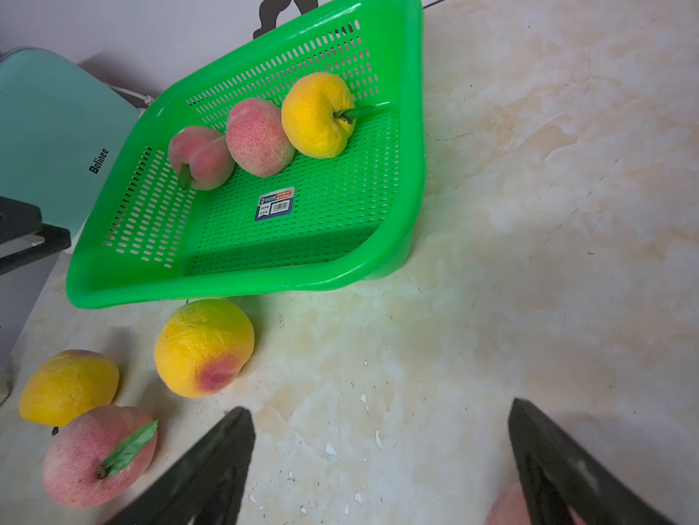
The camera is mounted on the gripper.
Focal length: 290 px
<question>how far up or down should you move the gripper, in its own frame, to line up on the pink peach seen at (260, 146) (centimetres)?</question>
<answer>4.3 cm up</answer>
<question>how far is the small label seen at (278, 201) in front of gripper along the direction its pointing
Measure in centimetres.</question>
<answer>27.8 cm</answer>
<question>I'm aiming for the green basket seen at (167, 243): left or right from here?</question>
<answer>left</answer>
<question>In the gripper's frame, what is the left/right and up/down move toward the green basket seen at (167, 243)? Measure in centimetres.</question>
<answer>26.6 cm left; 6.2 cm down</answer>
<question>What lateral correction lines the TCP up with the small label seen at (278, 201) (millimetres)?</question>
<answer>126 mm left</answer>
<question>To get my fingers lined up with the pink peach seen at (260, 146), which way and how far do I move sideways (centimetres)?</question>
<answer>13.5 cm left</answer>
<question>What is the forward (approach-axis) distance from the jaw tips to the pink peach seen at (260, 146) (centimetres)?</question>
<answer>27.3 cm</answer>
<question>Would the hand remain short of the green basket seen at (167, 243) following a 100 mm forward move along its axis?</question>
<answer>yes</answer>
